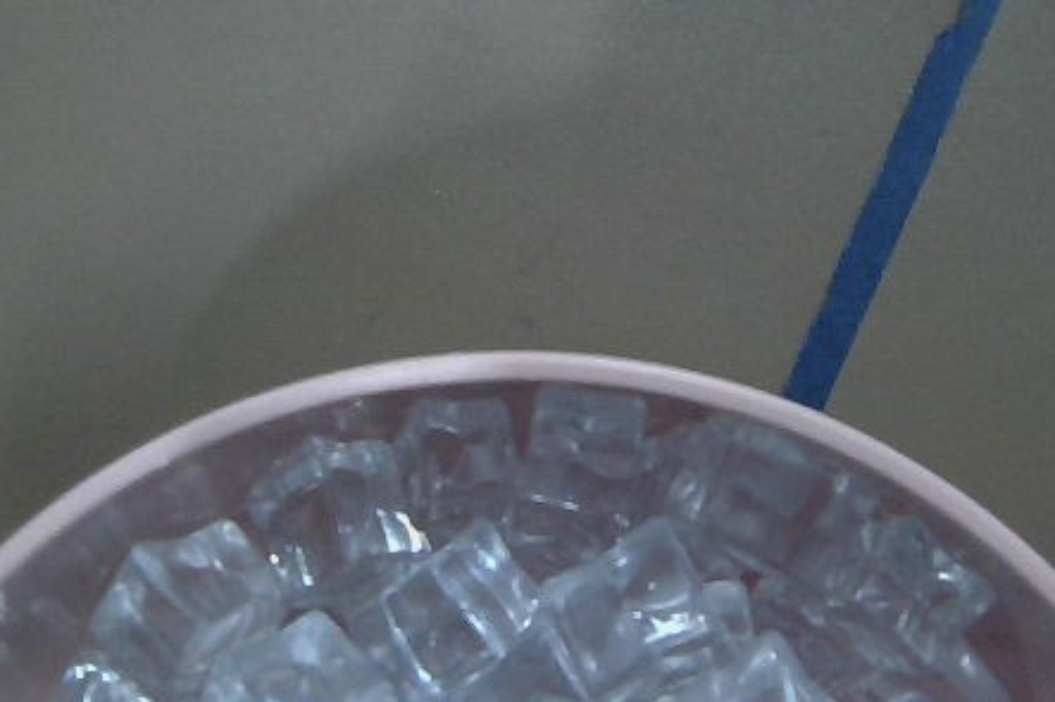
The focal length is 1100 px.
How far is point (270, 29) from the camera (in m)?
0.237
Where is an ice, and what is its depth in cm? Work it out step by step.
Position in the image: (186, 596)
Edges: (137, 549), (219, 650)
Span in the image = √((219 − 137)² + (650 − 549)²) = 130 px
True span ≈ 2.3 cm
Distance from the camera = focal length × true span ÷ span in the image = 1100 × 2.3 ÷ 130 = 19.5 cm
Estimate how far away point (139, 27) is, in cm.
23.7
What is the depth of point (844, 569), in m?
0.180
